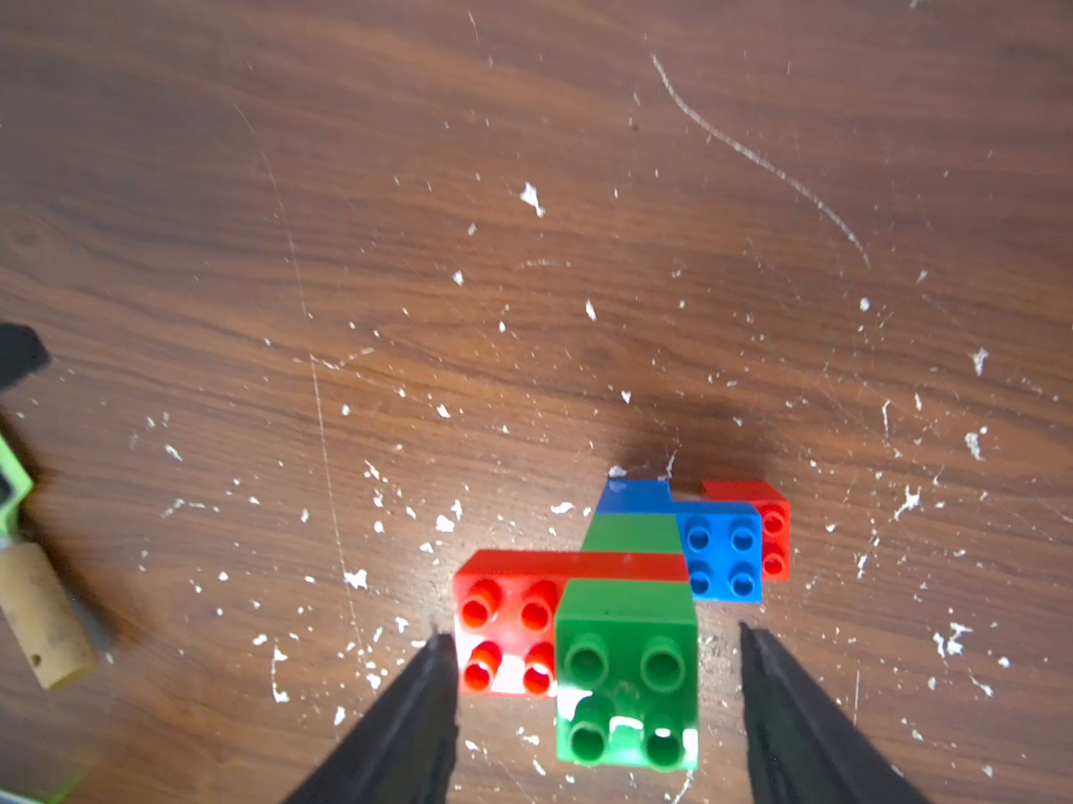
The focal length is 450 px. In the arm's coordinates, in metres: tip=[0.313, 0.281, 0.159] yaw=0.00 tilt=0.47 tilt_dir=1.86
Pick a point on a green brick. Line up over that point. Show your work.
Green brick: at (624, 624)
Going straight down, the gripper lands at: (588, 662)
Offset right in the picture: about 0.008 m
Offset up in the picture: about 0.008 m
Picture right, in the arm's axes = (cos(yaw), sin(yaw)) = (cos(0.00), sin(0.00)) = (1.000, 0.000)
Picture up, in the arm's axes = (-sin(yaw), cos(yaw)) = (0.000, 1.000)
Move = offset right * picture right + offset up * picture up = 0.008 * (1.000, 0.000) + 0.008 * (0.000, 1.000) = (0.008, 0.008) m
Goal = tip + move = (0.313, 0.281) + (0.008, 0.008) = (0.321, 0.289) m
Distance to move = sqrt(0.008^2 + 0.008^2) = 0.011 m
Lined up before moving (within 0.02 m)? 0.011 < 0.02, so yes
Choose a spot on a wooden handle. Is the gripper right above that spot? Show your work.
Wooden handle: at (51, 662)
Going straight down, the gripper lands at: (588, 662)
Offset right in the picture: about -0.312 m
Offset up in the picture: about -0.084 m
Picture right, in the arm's axes = (cos(yaw), sin(yaw)) = (cos(0.00), sin(0.00)) = (1.000, 0.000)
Picture up, in the arm's axes = (-sin(yaw), cos(yaw)) = (0.000, 1.000)
Move = offset right * picture right + offset up * picture up = -0.312 * (1.000, 0.000) + (-0.084) * (0.000, 1.000) = (-0.312, -0.084) m
Goal = tip + move = (0.313, 0.281) + (-0.312, -0.084) = (0.001, 0.197) m
Distance to move = sqrt((-0.312)^2 + (-0.084)^2) = 0.323 m
Lined up (within 0.02 m)? 0.323 >= 0.02, so no
